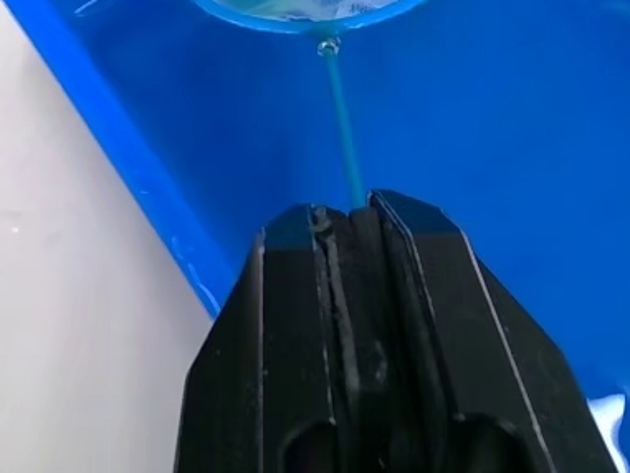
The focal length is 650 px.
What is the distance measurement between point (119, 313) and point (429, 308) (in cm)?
17.5

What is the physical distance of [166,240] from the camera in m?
0.15

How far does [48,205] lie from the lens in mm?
237

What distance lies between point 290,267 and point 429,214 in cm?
2.0

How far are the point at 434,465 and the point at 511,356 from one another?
1.2 centimetres

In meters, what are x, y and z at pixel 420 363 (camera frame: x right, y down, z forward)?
(0.010, 0.012, 0.063)

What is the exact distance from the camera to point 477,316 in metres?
0.06

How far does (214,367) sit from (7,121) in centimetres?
22.8

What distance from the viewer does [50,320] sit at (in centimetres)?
22.2

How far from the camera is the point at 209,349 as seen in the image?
0.213 ft

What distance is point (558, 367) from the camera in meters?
0.06

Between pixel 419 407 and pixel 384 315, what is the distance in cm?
1.1

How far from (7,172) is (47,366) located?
79mm

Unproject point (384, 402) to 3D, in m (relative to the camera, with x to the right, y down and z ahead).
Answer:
(0.007, 0.016, 0.063)

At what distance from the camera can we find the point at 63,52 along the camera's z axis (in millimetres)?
173

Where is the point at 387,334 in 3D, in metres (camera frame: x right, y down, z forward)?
(0.008, 0.010, 0.068)

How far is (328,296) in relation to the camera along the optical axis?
0.07 metres

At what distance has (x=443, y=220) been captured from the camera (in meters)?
0.08
